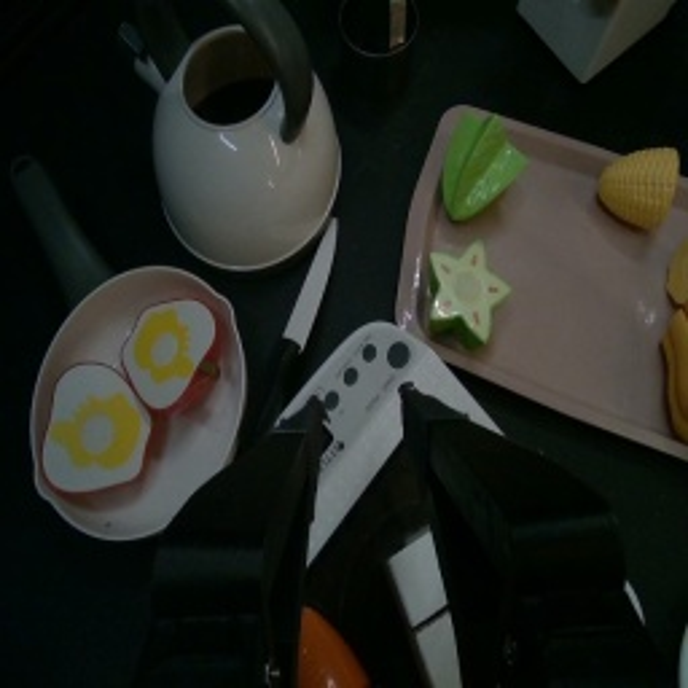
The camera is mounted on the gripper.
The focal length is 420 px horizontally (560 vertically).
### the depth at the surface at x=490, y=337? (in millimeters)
roughly 252 millimeters

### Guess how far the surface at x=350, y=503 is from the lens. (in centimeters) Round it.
roughly 20 centimeters

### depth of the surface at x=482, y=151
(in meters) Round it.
roughly 0.25 meters

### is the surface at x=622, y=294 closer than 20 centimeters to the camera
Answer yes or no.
no

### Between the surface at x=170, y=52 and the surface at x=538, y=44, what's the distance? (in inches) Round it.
roughly 10 inches

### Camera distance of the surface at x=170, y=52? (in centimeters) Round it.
roughly 22 centimeters

